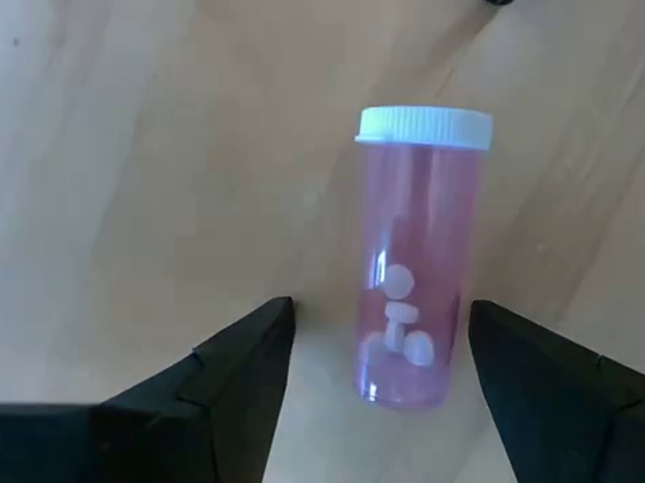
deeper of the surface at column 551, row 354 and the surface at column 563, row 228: The surface at column 563, row 228
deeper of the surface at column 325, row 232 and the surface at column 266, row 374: The surface at column 325, row 232
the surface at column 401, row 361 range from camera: 10.5 centimetres
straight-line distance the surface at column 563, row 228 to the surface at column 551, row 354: 5.4 centimetres
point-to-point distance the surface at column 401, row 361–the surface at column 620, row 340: 6.7 centimetres
